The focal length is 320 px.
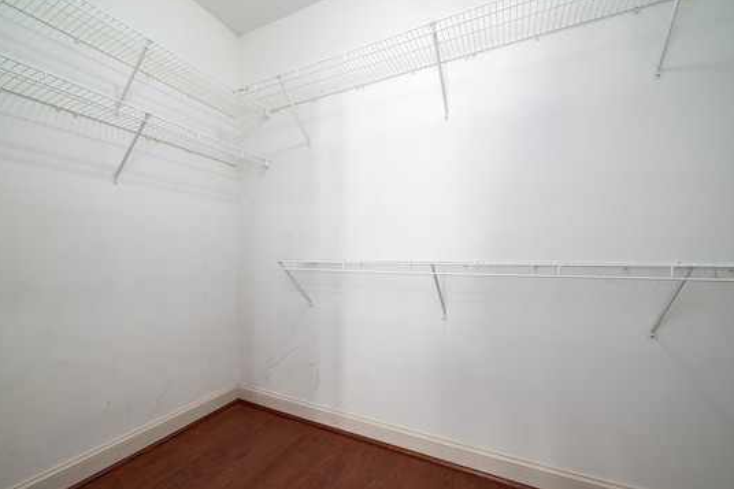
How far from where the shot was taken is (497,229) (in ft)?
4.97

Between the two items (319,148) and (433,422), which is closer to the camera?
(433,422)

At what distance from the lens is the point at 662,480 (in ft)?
4.08

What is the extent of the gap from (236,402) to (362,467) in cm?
108

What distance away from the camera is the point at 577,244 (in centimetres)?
138

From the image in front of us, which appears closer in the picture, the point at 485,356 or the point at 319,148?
the point at 485,356

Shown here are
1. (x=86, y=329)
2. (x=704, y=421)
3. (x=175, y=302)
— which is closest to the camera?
(x=704, y=421)

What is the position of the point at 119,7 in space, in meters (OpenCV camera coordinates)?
(-1.22, -1.17, 1.63)

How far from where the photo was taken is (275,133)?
213 centimetres

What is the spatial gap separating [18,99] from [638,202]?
2.51 metres

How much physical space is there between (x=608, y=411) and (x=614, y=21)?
62.8 inches

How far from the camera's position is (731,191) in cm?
120

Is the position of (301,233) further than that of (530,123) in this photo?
Yes

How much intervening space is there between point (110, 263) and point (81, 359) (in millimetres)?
449

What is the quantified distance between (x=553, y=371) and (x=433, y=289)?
0.63m

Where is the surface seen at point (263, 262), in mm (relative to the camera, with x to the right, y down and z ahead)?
(-691, 123, 2157)

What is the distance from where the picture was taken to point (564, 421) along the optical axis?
1.37 meters

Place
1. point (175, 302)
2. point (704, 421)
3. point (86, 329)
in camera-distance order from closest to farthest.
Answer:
point (704, 421) → point (86, 329) → point (175, 302)

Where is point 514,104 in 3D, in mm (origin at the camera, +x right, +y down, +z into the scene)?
(669, -632, 1507)

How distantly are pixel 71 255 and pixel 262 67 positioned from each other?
157 centimetres

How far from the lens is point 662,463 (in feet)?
4.08

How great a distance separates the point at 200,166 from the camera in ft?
6.63

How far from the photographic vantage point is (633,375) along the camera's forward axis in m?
1.29
